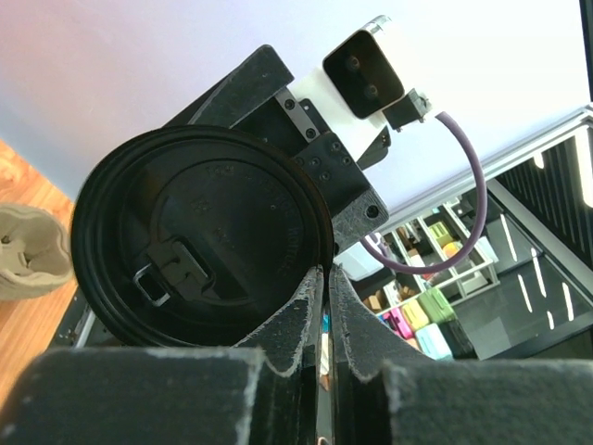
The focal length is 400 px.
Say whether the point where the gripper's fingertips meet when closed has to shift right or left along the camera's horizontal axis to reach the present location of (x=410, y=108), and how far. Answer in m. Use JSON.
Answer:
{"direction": "right", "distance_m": 0.052}

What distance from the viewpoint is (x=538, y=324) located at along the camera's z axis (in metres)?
3.859

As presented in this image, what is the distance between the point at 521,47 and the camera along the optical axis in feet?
2.257

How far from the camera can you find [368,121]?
0.782 feet

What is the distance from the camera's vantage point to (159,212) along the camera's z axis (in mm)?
166

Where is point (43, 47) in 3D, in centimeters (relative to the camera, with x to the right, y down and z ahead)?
(-37.9, -26.2, 63.2)

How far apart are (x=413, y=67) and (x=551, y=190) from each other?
454.8 centimetres

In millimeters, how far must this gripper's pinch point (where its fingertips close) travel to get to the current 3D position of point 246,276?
36

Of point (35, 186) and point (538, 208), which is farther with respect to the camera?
point (538, 208)

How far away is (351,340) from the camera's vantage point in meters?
0.079

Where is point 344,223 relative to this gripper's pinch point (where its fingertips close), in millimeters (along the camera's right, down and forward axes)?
(15, -18, 72)

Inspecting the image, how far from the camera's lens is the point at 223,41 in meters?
0.653

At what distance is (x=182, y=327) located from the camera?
0.556 ft

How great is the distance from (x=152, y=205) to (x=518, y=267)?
473.0 centimetres

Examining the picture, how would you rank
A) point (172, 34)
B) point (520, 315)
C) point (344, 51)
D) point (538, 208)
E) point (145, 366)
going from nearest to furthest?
point (145, 366)
point (344, 51)
point (172, 34)
point (520, 315)
point (538, 208)

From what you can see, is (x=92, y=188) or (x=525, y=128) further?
(x=525, y=128)

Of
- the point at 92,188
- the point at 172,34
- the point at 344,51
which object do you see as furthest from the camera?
the point at 172,34

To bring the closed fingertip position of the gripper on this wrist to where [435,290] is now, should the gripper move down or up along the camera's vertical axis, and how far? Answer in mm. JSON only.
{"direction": "down", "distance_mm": 692}

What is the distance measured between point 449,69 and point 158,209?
2.233ft

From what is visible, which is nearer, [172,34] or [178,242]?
[178,242]

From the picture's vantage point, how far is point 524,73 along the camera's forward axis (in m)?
0.716

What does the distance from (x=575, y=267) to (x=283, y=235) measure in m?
4.621

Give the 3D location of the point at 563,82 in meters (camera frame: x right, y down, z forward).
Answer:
(0.520, -0.272, 0.736)

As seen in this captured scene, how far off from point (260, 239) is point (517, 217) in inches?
190.54

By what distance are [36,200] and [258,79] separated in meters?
0.581

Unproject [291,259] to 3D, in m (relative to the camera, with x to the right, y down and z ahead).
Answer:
(-0.002, 0.015, 0.164)

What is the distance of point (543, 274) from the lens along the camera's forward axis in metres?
4.036
